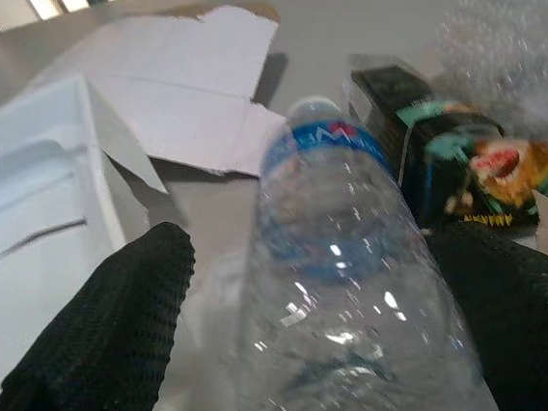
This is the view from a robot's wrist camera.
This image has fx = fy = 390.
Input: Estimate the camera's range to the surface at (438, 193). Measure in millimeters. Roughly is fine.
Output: 117 mm
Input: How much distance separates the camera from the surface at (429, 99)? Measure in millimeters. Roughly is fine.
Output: 147 mm
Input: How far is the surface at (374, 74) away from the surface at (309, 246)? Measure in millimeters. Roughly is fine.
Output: 111 mm
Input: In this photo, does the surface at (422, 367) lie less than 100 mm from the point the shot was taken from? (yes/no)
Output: yes
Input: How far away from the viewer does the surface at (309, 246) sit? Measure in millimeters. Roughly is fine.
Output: 92 mm
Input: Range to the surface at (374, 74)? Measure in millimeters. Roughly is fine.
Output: 172 mm
